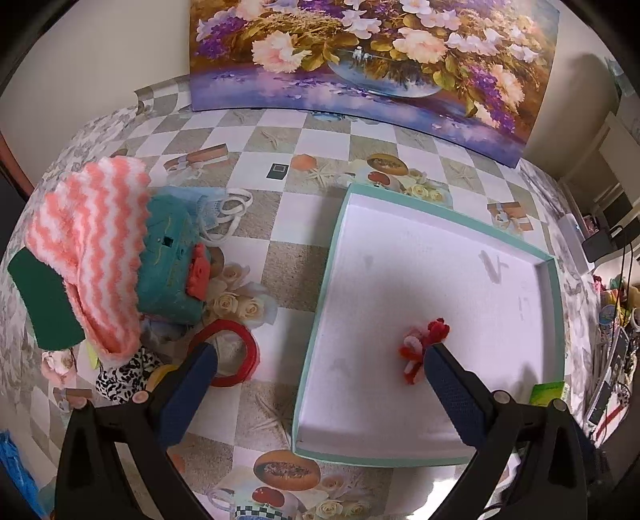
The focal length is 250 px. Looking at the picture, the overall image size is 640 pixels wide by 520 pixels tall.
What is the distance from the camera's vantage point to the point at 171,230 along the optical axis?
13.0 centimetres

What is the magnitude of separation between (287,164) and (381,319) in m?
0.198

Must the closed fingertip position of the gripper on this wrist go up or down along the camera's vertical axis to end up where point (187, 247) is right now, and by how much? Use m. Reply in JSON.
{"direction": "up", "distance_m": 0.054}

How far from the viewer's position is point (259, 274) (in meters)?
0.210

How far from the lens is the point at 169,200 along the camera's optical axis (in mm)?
136

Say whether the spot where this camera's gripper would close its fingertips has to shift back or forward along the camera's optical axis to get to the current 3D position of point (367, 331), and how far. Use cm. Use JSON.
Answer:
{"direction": "forward", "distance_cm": 6.3}

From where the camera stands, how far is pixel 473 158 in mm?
306

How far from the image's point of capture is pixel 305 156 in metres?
0.270

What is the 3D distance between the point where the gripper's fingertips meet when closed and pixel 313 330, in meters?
0.040

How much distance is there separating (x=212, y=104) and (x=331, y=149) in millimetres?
230

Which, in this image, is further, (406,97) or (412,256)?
(406,97)

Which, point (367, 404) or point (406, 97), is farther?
point (406, 97)

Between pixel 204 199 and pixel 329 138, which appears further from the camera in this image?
pixel 329 138

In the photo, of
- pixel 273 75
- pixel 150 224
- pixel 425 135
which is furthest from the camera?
pixel 425 135

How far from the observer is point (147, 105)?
1.049 feet

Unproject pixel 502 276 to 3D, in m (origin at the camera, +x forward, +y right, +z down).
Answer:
(0.224, 0.210, 0.002)

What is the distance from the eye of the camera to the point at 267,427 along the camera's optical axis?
16.1cm

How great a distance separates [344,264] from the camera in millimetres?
215

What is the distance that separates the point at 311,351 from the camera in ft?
0.553

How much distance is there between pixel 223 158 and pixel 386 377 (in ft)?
0.973

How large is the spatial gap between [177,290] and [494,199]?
1.258 feet

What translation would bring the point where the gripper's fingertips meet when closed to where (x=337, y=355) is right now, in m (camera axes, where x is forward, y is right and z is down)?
(0.055, 0.014, 0.028)

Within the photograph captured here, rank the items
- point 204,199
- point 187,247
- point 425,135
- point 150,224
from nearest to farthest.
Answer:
1. point 150,224
2. point 187,247
3. point 204,199
4. point 425,135

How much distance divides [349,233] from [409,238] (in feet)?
0.200

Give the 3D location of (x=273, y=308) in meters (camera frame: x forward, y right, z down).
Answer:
(0.199, -0.038, 0.027)

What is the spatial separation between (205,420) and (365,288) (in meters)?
0.177

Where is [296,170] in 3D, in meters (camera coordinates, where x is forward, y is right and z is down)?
(0.260, -0.026, -0.118)
